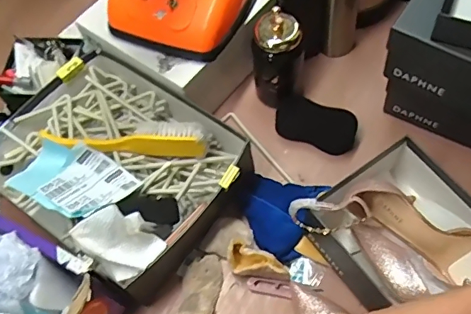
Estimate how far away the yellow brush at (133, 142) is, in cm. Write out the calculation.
Edge pixels: (41, 138), (207, 146)
Actual span across the line of sight: about 23.5 cm
Span in the image = sqrt((207 - 41)^2 + (146 - 138)^2) = 166 px
Focal length: about 480 px
Depth = focal length * actual span / span in the image = 480 * 23.5 / 166 = 68.0 cm
